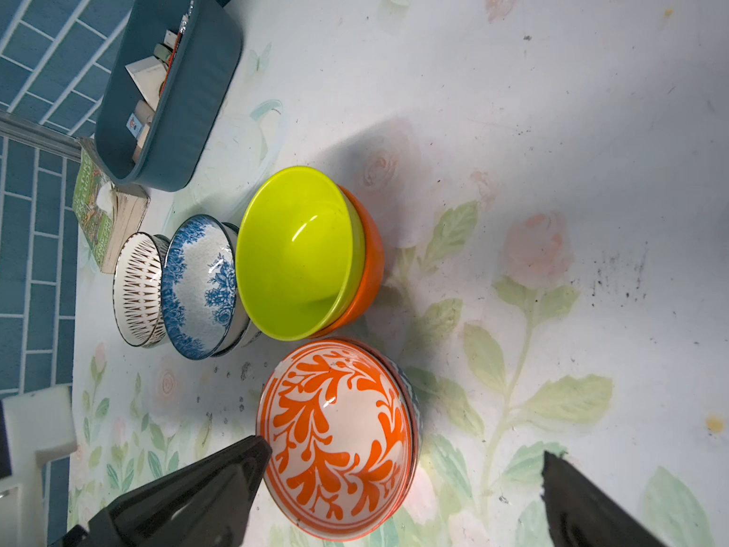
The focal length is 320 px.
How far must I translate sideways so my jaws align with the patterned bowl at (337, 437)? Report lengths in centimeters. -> Should be 4 cm to the left.
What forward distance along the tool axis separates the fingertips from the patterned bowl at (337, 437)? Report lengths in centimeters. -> Something like 11 cm.
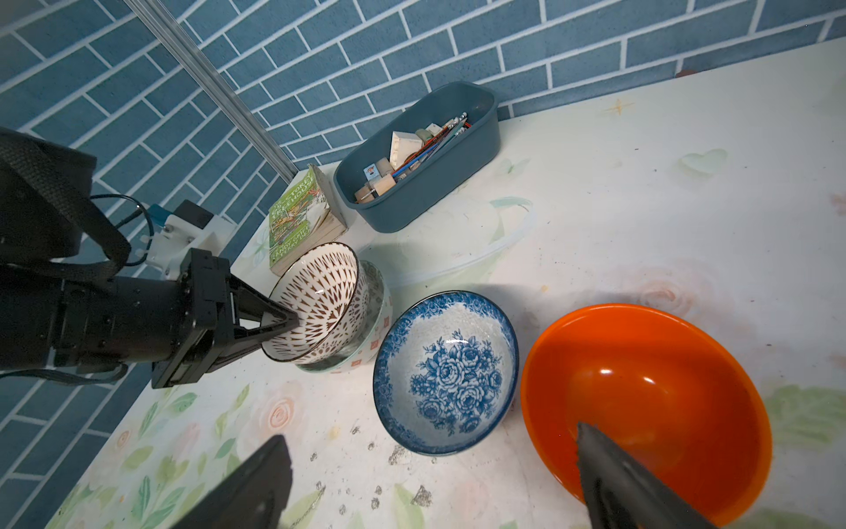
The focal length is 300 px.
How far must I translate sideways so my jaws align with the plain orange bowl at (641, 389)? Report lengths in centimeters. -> Should be 14 cm to the right.
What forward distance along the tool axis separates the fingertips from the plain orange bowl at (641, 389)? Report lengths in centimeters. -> Something like 8 cm.
